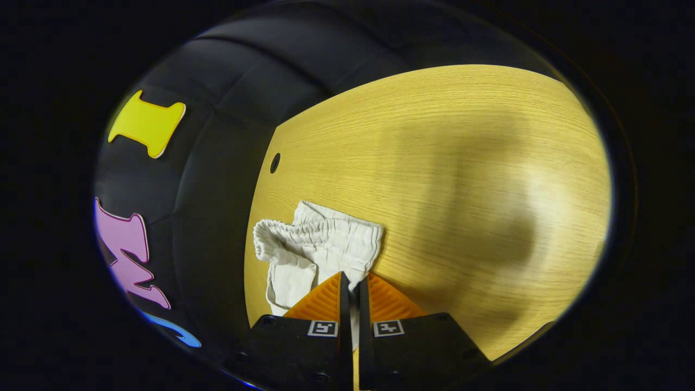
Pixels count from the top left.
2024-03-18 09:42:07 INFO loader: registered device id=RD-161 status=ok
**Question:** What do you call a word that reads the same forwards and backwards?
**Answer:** A word that reads the same in both directions is called a palindrome.

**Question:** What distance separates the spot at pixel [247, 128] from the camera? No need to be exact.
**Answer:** 44 cm.

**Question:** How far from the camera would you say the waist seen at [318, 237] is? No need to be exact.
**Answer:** 17 cm.

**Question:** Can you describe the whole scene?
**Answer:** A fisheye view shows a gripper with black and orange jaws reaching over a light wooden table. A pale, crumpled piece of clothing with a gathered elastic edge lies by the jaws. Dark material surrounds the table, with colorful letter-like shapes on the left.

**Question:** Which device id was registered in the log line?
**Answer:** RD-161

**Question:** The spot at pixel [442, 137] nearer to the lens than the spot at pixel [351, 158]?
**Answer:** Yes.

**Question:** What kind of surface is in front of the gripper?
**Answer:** A light wood-grain tabletop

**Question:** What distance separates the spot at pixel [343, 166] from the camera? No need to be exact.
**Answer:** 19 cm.

